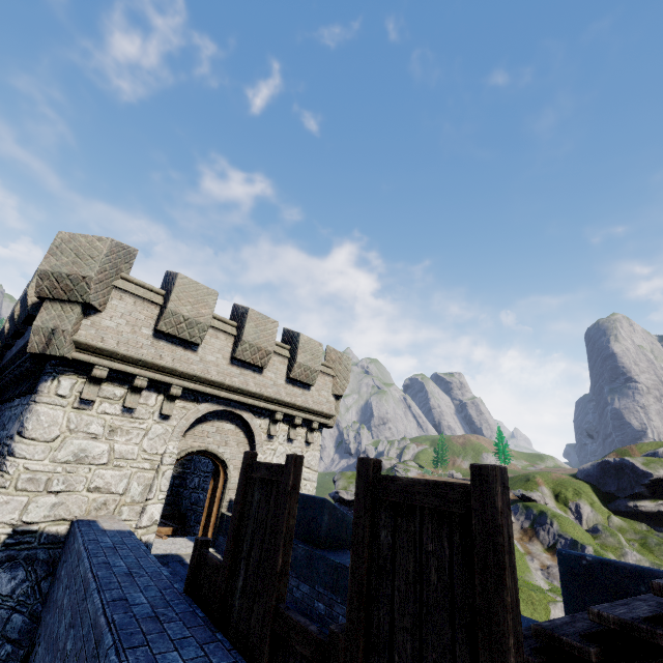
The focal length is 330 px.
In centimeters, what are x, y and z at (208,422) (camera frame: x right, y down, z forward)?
(-411, 304, 1111)

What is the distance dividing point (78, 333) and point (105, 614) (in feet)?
22.1

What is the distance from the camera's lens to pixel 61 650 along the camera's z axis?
428cm

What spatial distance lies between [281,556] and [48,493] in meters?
7.74

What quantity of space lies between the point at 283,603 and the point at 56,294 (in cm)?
876

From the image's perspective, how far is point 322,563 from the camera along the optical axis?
6.61 metres

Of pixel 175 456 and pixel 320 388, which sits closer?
pixel 175 456

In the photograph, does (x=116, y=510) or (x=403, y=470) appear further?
(x=403, y=470)

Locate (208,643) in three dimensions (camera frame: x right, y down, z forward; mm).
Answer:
(-1143, 2908, 3086)

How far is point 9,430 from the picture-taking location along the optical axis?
8672 mm

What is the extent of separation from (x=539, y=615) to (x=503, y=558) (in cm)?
3662

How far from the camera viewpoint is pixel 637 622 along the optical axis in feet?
5.81

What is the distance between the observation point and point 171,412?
31.8ft

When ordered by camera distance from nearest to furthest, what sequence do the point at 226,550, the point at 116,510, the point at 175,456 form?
the point at 226,550
the point at 116,510
the point at 175,456

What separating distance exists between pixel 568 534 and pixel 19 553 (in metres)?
56.3

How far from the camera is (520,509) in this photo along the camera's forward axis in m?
52.4

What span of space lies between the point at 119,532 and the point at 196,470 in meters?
10.7

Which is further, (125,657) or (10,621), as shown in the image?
(10,621)

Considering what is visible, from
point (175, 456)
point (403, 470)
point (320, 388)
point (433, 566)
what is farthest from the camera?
point (403, 470)

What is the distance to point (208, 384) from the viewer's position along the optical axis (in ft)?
34.5

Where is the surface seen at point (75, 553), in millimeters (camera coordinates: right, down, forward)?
(-4550, 3943, 5883)

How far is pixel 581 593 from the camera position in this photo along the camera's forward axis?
12.4ft

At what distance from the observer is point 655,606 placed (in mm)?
2090
